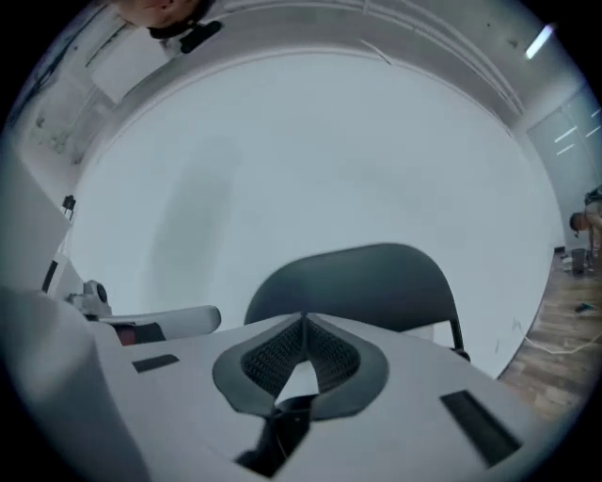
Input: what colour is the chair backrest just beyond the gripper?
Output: It's black or very dark grey.
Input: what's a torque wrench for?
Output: It tightens a bolt or nut to a set torque.
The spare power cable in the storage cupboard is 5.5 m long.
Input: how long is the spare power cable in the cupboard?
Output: 5.5 m
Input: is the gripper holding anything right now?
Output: No, there's no object between its fingers.
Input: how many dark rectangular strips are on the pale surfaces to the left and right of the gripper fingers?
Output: Two
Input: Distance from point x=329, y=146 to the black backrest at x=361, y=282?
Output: 34.7 cm
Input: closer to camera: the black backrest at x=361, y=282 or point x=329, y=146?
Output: The black backrest at x=361, y=282
